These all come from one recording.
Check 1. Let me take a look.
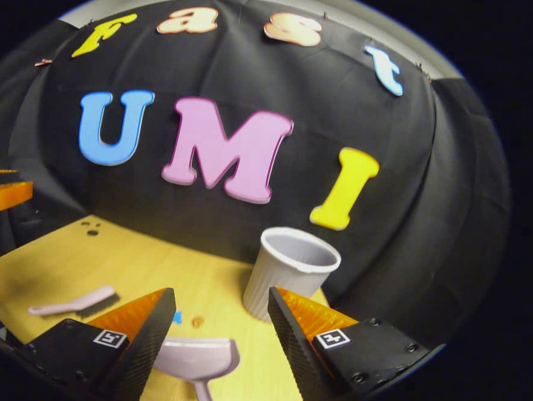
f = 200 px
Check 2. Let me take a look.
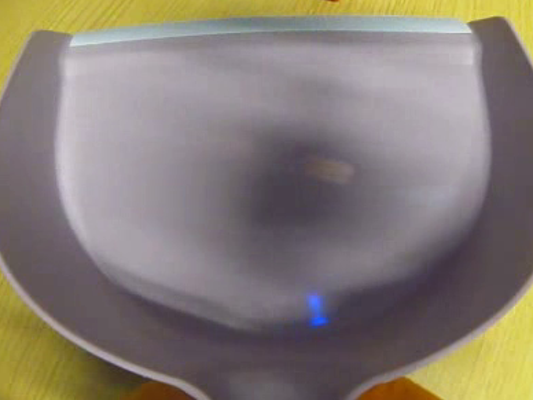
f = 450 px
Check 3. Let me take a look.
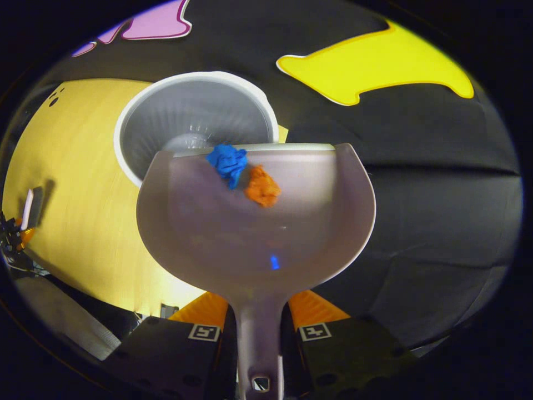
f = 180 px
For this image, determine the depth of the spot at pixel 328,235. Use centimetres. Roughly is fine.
16

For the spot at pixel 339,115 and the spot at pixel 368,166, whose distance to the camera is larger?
spot at pixel 368,166

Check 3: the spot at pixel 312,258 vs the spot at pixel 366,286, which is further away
spot at pixel 366,286

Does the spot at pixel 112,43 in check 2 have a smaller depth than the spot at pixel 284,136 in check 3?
yes

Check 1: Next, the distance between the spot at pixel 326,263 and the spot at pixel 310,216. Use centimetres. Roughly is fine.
21

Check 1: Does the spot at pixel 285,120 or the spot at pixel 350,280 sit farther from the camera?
spot at pixel 350,280

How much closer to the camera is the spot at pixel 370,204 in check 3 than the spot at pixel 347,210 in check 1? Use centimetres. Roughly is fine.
53

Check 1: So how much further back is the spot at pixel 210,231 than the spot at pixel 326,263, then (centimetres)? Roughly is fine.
15

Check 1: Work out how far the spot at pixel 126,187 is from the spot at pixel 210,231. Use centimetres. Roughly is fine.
37

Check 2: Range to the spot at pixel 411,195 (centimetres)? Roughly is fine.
17

